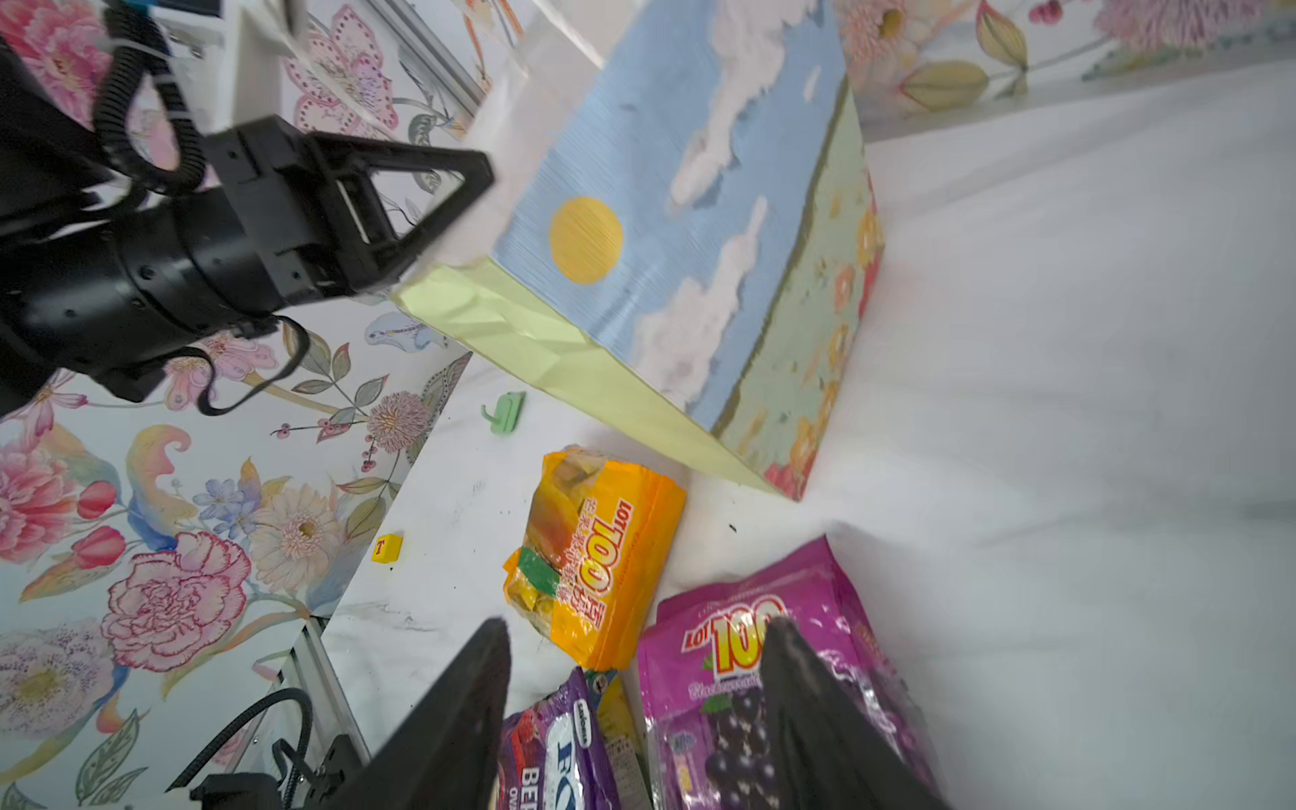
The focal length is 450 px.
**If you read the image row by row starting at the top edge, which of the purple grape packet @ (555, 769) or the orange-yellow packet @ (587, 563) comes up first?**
The orange-yellow packet.

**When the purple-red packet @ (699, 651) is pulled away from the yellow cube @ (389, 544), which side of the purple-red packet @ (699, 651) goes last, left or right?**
Left.

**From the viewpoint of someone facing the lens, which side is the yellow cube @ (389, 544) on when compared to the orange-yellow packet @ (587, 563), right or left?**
Right.

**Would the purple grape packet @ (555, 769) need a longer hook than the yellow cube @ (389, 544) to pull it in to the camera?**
No.

